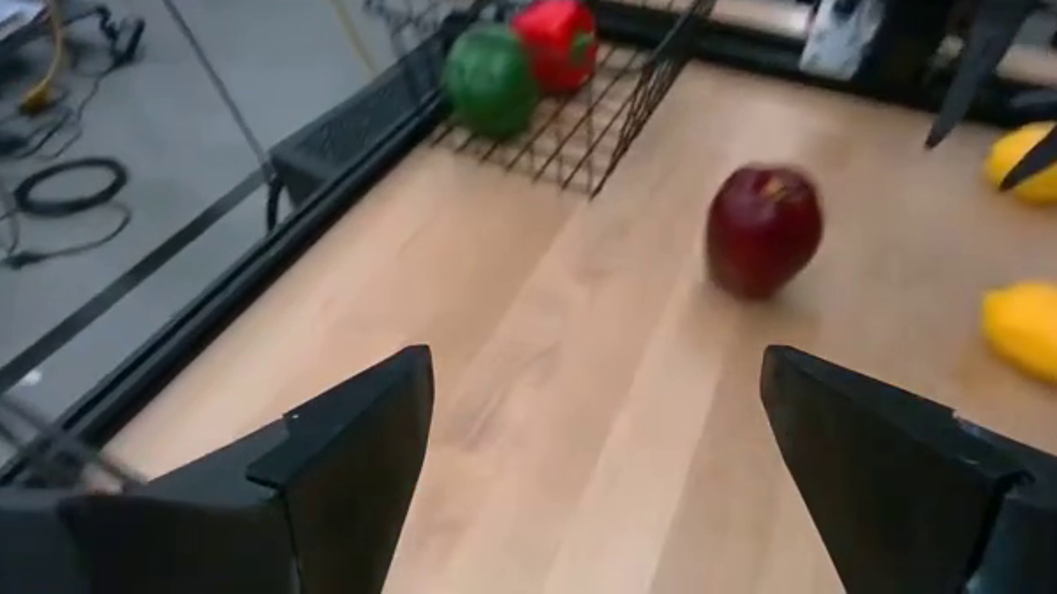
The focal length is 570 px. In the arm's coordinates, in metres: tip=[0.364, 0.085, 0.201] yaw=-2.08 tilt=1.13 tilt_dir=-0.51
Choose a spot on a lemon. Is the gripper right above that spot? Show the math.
Lemon: at (1042, 321)
Spot straight below the gripper: below the image
Gap right in the image ≈ 0.275 m
Gap up in the image ≈ 0.150 m
Image right, in the arm's axes = (cos(yaw), sin(yaw)) = (cos(-2.08), sin(-2.08)) = (-0.487, -0.873)
Image up, in the arm's axes = (-sin(yaw), cos(yaw)) = (0.873, -0.487)
Move = gap right × image right + gap up × image up = 0.275 × (-0.487, -0.873) + 0.150 × (0.873, -0.487) = (-0.003, -0.313) m
Goal = tip + move = (0.364, 0.085) + (-0.003, -0.313) = (0.361, -0.228) m
Length of the move = √((-0.003)² + (-0.313)²) = 0.313 m
Lined up (within 0.02 m)? 0.313 ≥ 0.02, so no
